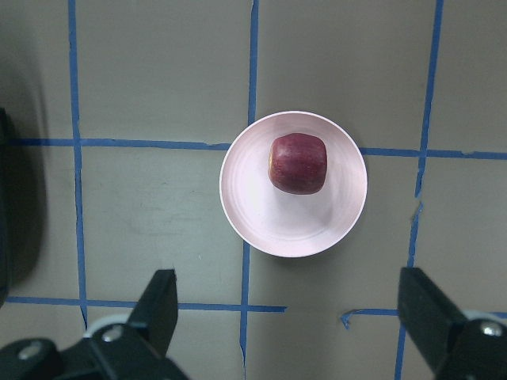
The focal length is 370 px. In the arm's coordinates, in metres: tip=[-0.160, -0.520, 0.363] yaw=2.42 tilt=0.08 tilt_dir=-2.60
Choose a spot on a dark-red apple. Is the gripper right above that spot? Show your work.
Dark-red apple: pixel (298, 164)
Spot straight below the gripper: (268, 182)
Gap right in the picture ≈ 0.033 m
Gap up in the picture ≈ 0.029 m
Picture right, in the arm's axes = (cos(yaw), sin(yaw)) = (cos(2.42), sin(2.42)) = (-0.751, 0.661)
Picture up, in the arm's axes = (-sin(yaw), cos(yaw)) = (-0.661, -0.751)
Move = gap right · picture right + gap up · picture up = 0.033 · (-0.751, 0.661) + 0.029 · (-0.661, -0.751) = (-0.044, 0.000) m
Target = tip + move = (-0.160, -0.520) + (-0.044, 0.000) = (-0.204, -0.520) m
Length of the move = √((-0.044)² + 0.000²) = 0.044 m
Lined up (within 0.02 m)? 0.044 ≥ 0.02, so no
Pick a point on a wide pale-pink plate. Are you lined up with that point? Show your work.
Wide pale-pink plate: pixel (261, 226)
Spot straight below the gripper: (268, 182)
Gap right in the picture ≈ -0.011 m
Gap up in the picture ≈ -0.062 m
Picture right, in the arm's axes = (cos(yaw), sin(yaw)) = (cos(2.42), sin(2.42)) = (-0.751, 0.661)
Picture up, in the arm's axes = (-sin(yaw), cos(yaw)) = (-0.661, -0.751)
Move = gap right · picture right + gap up · picture up = -0.011 · (-0.751, 0.661) + (-0.062) · (-0.661, -0.751) = (0.049, 0.039) m
Target = tip + move = (-0.160, -0.520) + (0.049, 0.039) = (-0.111, -0.481) m
Length of the move = √(0.049² + 0.039²) = 0.063 m
Lined up (within 0.02 m)? 0.063 ≥ 0.02, so no
